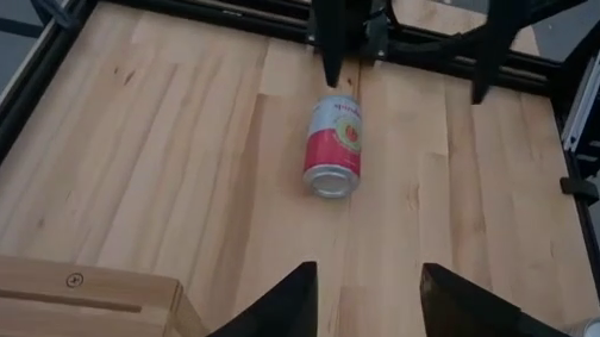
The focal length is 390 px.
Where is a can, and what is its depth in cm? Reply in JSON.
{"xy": [333, 142], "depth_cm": 44.2}
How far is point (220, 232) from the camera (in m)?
0.43
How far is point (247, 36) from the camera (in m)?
0.57
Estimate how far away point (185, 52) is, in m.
0.53
